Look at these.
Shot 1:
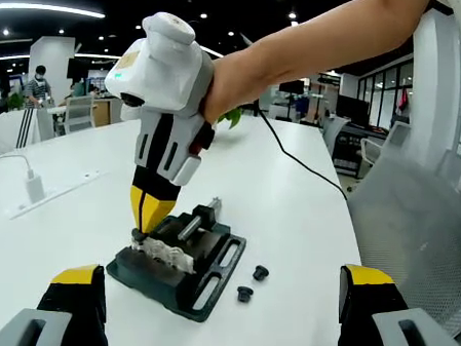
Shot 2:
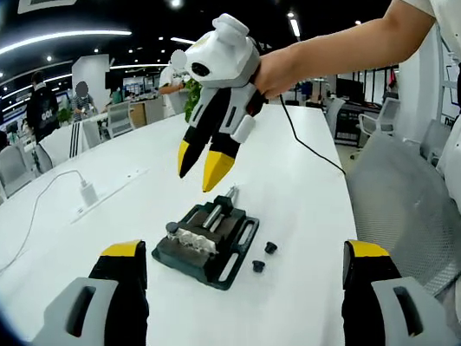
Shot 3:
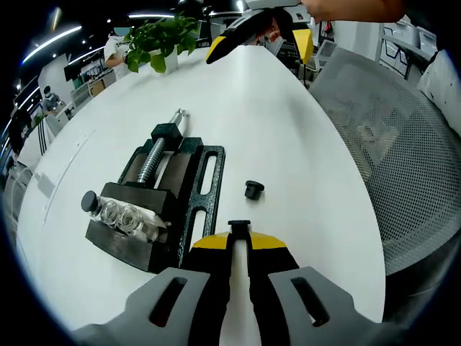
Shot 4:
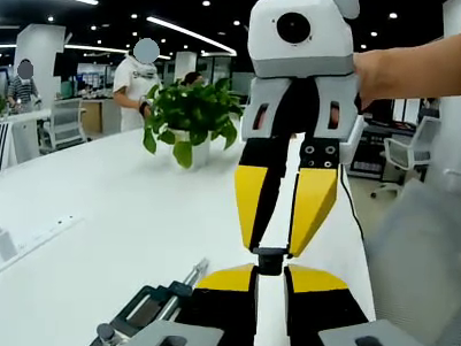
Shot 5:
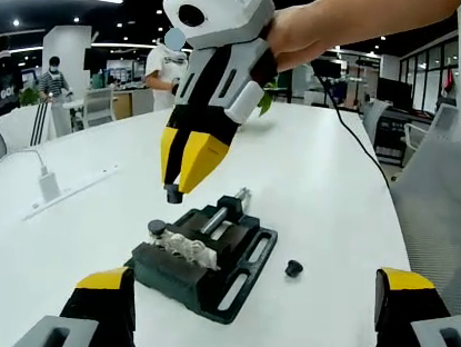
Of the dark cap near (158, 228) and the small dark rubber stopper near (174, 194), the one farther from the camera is the dark cap.
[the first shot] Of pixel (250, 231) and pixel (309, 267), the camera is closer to pixel (309, 267).
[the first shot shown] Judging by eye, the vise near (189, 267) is 0.212 m from the camera.
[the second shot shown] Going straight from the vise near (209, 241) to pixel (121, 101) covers 4.045 m.
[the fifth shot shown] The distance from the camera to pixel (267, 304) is 0.204 m.
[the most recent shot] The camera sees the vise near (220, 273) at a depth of 0.221 m.
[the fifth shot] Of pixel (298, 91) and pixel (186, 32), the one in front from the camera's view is pixel (186, 32).
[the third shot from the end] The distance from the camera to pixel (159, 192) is 0.105 m.
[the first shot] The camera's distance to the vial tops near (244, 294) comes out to 0.214 m.
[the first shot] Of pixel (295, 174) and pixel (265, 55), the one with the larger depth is pixel (295, 174).
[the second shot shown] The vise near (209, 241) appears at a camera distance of 0.239 m.
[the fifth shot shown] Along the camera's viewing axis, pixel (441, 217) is 0.240 m out.
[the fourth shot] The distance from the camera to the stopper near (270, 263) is 0.121 m.
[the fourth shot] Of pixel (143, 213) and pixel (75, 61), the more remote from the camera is pixel (75, 61).
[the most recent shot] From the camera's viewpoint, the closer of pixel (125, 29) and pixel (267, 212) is pixel (267, 212).
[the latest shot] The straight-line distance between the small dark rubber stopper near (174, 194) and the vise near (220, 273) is 0.098 m.
